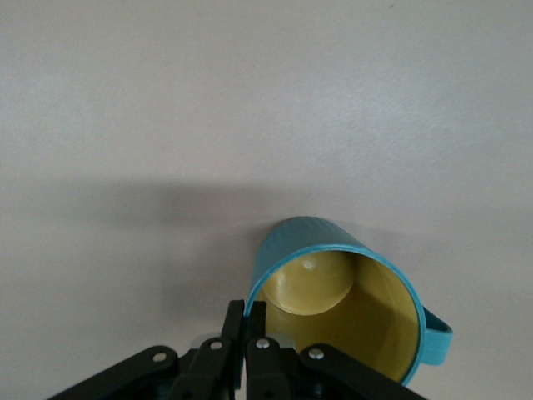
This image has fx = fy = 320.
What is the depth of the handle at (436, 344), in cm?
16.0
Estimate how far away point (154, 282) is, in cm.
24.3
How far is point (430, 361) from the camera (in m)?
0.168
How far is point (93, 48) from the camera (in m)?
0.224
